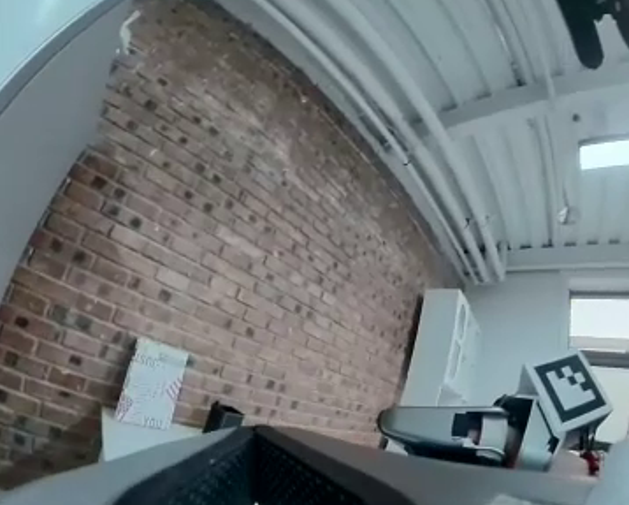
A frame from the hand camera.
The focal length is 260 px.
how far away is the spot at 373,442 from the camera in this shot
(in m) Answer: about 1.524 m
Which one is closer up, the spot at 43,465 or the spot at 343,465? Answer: the spot at 343,465
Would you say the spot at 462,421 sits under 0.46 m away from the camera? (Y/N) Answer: Y
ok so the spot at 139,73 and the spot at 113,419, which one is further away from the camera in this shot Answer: the spot at 139,73
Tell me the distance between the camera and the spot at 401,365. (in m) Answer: about 1.809 m
